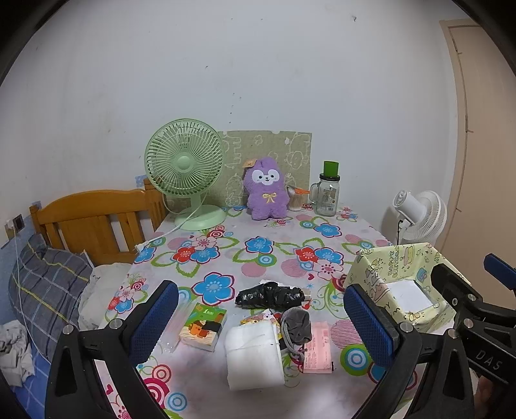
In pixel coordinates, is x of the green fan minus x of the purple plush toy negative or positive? Negative.
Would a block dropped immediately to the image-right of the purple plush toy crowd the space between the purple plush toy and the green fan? No.
